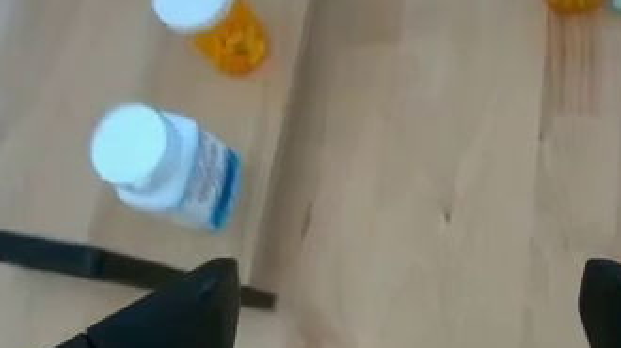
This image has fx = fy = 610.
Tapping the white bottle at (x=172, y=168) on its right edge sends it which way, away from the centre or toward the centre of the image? away from the centre
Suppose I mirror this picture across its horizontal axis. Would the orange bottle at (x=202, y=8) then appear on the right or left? left
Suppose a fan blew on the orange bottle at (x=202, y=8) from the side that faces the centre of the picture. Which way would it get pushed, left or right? left
